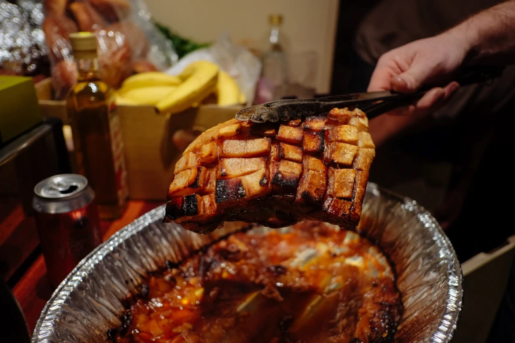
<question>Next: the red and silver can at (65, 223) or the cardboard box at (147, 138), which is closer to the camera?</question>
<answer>the red and silver can</answer>
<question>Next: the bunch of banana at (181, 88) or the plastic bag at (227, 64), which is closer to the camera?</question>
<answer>the bunch of banana</answer>
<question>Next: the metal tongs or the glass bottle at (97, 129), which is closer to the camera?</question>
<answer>the metal tongs</answer>
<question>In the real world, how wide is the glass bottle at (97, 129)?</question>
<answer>0.069 meters</answer>
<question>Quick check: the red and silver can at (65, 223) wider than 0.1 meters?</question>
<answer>no</answer>
